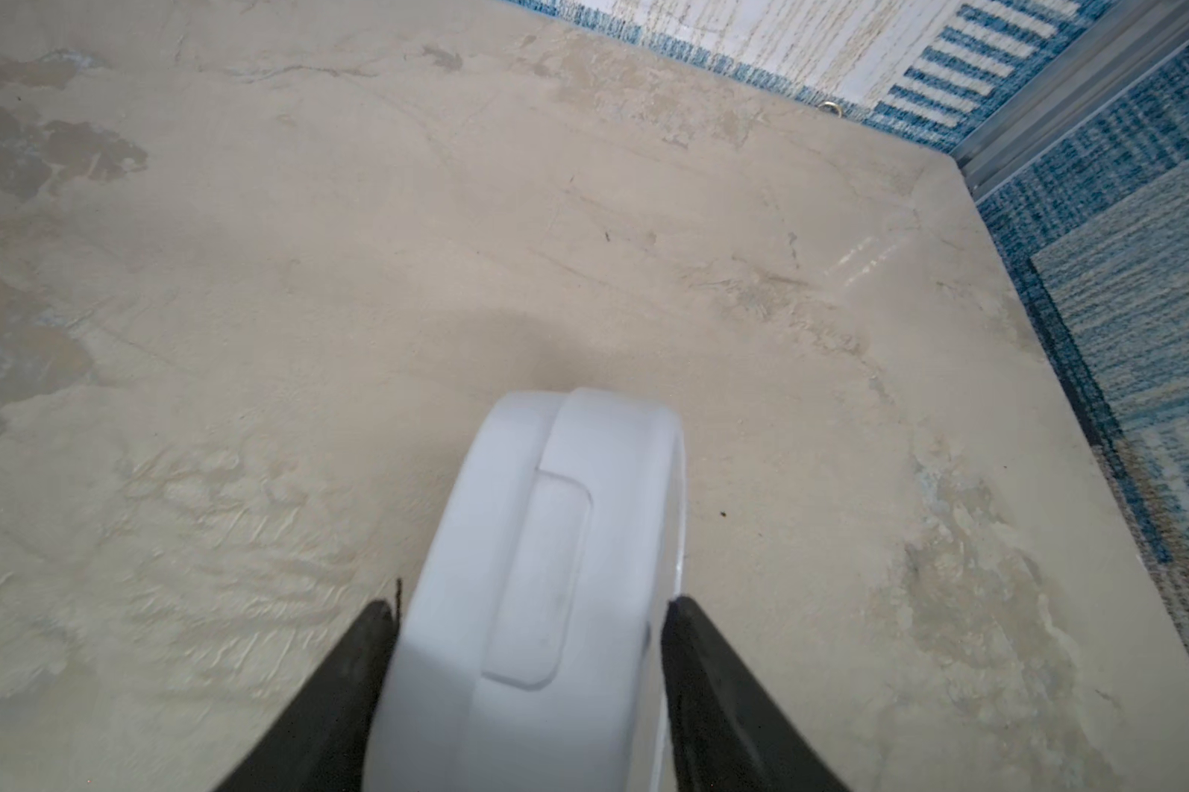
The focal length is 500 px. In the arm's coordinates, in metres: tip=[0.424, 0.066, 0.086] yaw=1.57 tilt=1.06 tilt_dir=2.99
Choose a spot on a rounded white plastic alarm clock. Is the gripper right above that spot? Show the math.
Rounded white plastic alarm clock: at (546, 526)
Where the gripper would land: (535, 634)
Error right in the picture ≈ -0.002 m
Error up in the picture ≈ 0.014 m
Picture right, in the arm's axes = (cos(yaw), sin(yaw)) = (cos(1.57), sin(1.57)) = (0.001, 1.000)
Picture up, in the arm's axes = (-sin(yaw), cos(yaw)) = (-1.000, 0.001)
Move = error right × picture right + error up × picture up = -0.002 × (0.001, 1.000) + 0.014 × (-1.000, 0.001) = (-0.014, -0.002) m
New position = tip + move = (0.424, 0.066) + (-0.014, -0.002) = (0.410, 0.064) m
Length of the move = √((-0.014)² + (-0.002)²) = 0.014 m
Lined up (within 0.02 m)? 0.014 < 0.02, so yes
